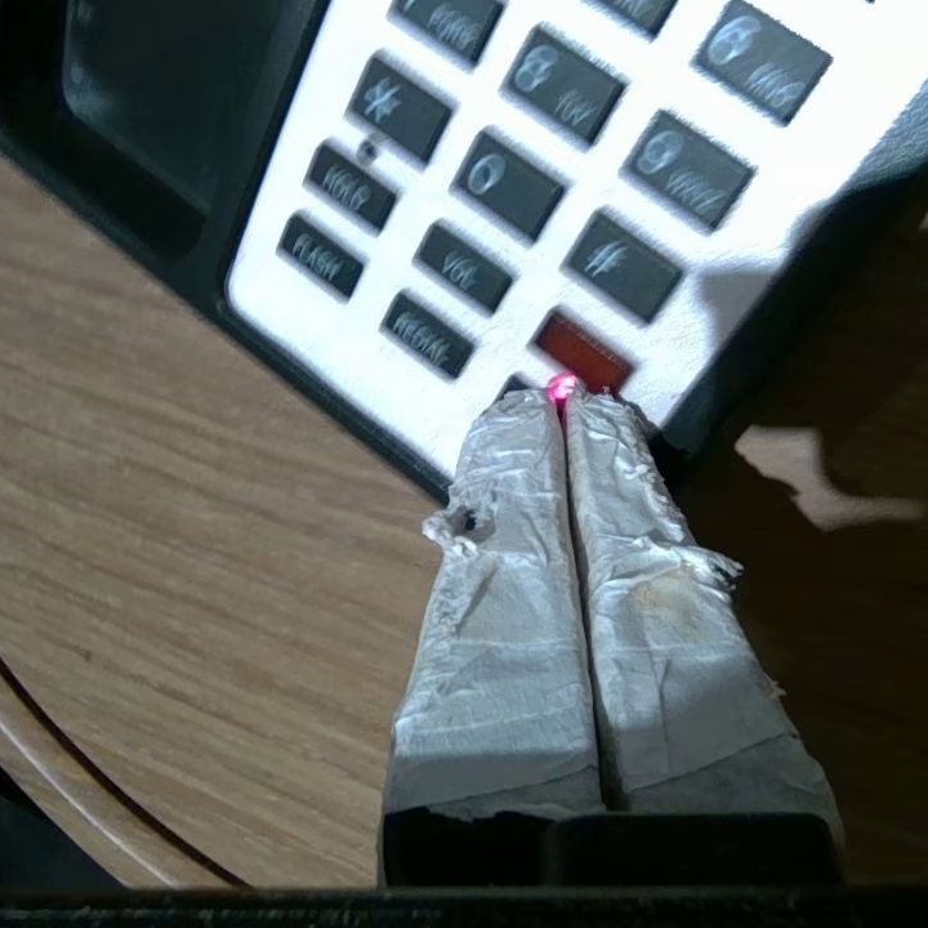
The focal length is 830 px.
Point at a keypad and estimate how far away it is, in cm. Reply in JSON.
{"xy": [400, 107], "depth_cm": 11.0}
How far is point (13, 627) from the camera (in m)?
0.22
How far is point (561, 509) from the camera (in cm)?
9.8
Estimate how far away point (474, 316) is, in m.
0.12
